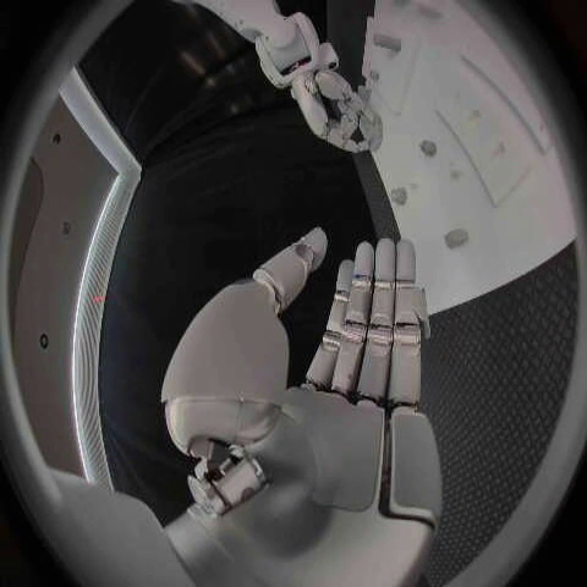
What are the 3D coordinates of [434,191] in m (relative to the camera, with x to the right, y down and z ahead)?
(0.182, -0.107, 0.160)

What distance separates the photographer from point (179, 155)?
1031 mm

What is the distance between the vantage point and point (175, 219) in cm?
83.5

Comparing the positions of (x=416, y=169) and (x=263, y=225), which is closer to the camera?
(x=416, y=169)

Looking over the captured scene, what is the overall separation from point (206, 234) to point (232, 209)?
0.172 metres

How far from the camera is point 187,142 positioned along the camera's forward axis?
1061 mm

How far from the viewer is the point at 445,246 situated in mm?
163

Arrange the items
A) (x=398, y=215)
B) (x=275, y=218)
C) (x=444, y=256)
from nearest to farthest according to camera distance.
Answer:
(x=444, y=256), (x=398, y=215), (x=275, y=218)

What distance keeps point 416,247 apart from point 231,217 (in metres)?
0.796

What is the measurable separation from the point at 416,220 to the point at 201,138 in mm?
1579

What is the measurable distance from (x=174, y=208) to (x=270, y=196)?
68.2 cm

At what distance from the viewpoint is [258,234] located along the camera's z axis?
0.721 m

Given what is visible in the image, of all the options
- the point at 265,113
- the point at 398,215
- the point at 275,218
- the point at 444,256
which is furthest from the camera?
the point at 265,113

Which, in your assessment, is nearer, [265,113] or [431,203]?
[431,203]

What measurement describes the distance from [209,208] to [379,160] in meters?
0.858

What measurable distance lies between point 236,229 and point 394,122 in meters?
0.713

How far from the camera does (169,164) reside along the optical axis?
102.7 cm

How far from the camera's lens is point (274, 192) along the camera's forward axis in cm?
76.5

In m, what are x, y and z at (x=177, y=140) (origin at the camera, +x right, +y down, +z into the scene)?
(-1.064, -1.104, 1.036)

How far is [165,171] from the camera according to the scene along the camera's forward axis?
101.0cm

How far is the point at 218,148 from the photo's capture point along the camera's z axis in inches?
37.63

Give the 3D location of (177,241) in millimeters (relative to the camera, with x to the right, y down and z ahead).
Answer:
(-653, -229, 775)
